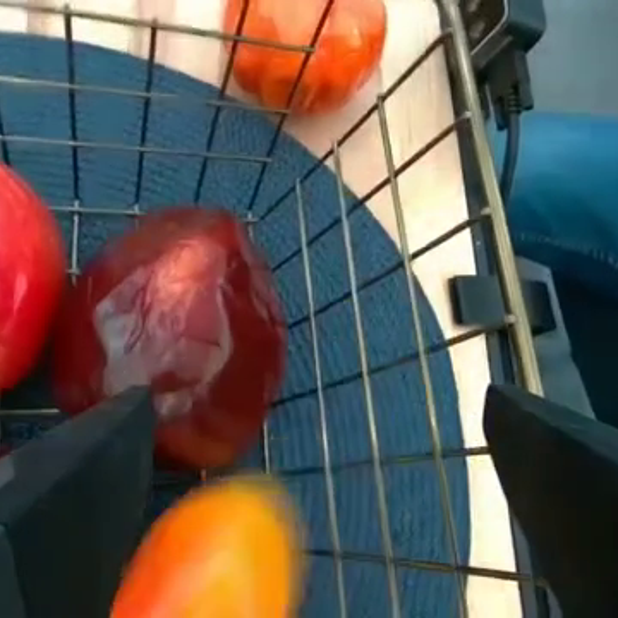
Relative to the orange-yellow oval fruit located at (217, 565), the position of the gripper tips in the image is higher.
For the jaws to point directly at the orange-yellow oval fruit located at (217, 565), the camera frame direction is down.
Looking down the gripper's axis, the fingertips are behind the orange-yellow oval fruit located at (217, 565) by 20 mm.
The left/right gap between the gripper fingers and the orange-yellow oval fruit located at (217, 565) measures 23 mm to the left.
